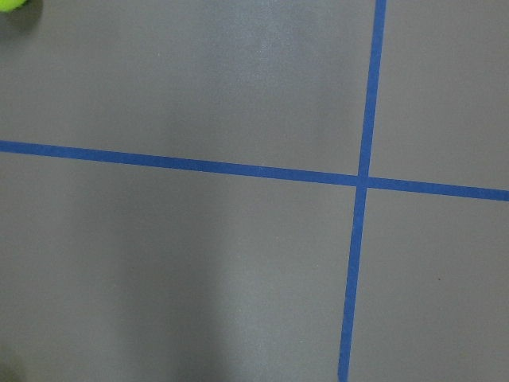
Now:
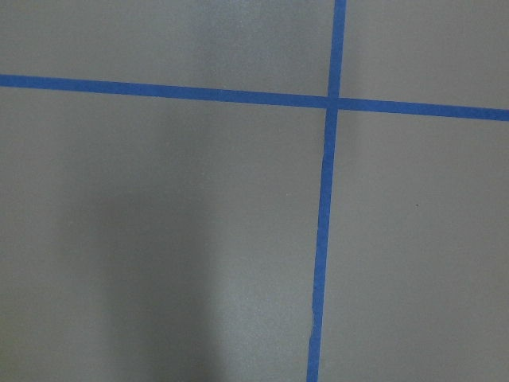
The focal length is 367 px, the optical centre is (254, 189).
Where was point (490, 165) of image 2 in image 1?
[507, 242]
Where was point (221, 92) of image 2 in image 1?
[259, 169]
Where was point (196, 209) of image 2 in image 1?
[232, 276]
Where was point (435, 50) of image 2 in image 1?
[458, 135]
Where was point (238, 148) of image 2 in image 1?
[274, 220]
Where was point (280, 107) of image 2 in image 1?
[313, 184]
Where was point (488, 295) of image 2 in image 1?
[503, 365]
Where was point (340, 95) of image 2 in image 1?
[370, 175]
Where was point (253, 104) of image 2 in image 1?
[288, 181]
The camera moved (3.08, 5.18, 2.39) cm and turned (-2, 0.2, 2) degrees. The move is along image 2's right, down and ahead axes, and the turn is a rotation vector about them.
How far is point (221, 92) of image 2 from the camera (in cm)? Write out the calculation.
Same point in image 1: (259, 169)
Lens distortion: small
With the camera's turn undone = (259, 169) rotated by (2, -0.2, -2) degrees = (257, 156)
Disparity in y = 156 - 92 = 64 px
Pixels from centre = 156 - 189 = -33 px
Depth = (focal length · move down - pixels from centre · move ahead) / disparity = (367 · 5.18 - (-33) · 2.39) / 64 = (1901.06 - (-78.87)) / 64 = 1979.93 / 64 = 30.9 cm
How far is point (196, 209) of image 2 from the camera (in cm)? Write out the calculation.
Same point in image 1: (232, 276)
Lens distortion: small
With the camera's turn undone = (232, 276) rotated by (2, -0.2, -2) degrees = (234, 263)
Disparity in y = 263 - 209 = 54 px
Pixels from centre = 263 - 189 = 74 px
Depth = (focal length · move down - pixels from centre · move ahead) / disparity = (367 · 5.18 - 74 · 2.39) / 54 = (1901.06 - 176.86) / 54 = 1724.2 / 54 = 31.9 cm
